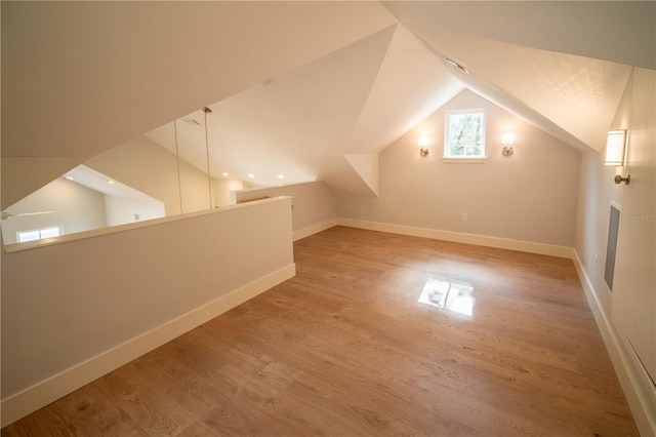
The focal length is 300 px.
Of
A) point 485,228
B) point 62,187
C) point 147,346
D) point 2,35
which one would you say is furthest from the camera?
point 62,187

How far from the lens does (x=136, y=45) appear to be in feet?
5.12

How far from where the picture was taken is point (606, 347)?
2385mm

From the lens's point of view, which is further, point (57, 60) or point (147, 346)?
point (147, 346)

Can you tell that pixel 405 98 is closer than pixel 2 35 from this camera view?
No

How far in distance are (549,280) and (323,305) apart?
2.81 m

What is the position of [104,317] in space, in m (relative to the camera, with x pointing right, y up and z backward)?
(-1.57, -0.69, -2.12)

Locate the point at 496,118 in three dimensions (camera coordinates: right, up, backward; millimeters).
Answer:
(2609, 1546, -4684)

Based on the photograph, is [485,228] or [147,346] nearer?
[147,346]

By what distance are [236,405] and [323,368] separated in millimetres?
632

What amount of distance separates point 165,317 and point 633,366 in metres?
3.26

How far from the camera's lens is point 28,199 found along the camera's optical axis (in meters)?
6.57

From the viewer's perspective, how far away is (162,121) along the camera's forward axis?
2.25 metres

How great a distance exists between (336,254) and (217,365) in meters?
2.73

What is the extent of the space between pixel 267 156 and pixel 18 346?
4267 mm

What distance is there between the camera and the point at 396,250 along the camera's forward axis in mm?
4898

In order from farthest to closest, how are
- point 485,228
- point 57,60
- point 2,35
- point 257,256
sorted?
point 485,228
point 257,256
point 57,60
point 2,35

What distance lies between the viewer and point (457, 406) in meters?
1.86

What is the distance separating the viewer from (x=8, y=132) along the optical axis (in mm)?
1639

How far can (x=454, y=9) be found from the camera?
72.5 inches

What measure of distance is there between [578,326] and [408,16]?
3013 millimetres

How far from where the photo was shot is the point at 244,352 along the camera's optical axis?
7.90ft

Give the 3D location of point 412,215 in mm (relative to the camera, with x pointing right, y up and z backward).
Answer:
(1604, 49, -5742)
